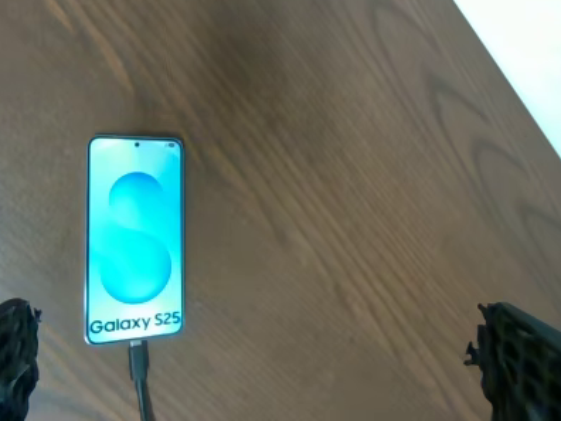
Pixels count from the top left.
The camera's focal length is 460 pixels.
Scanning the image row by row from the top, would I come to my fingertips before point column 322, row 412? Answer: Yes.
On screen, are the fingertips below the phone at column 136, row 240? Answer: Yes.
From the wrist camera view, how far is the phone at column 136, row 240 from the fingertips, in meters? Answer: About 0.253 metres.
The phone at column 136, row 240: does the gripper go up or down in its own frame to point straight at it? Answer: Down.
